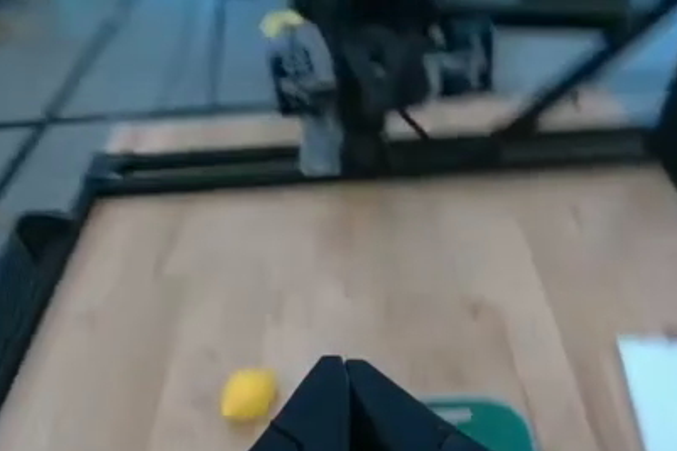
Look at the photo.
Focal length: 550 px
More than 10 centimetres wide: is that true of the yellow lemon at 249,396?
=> no
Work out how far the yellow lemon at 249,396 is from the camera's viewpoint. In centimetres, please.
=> Close to 46.1 centimetres.
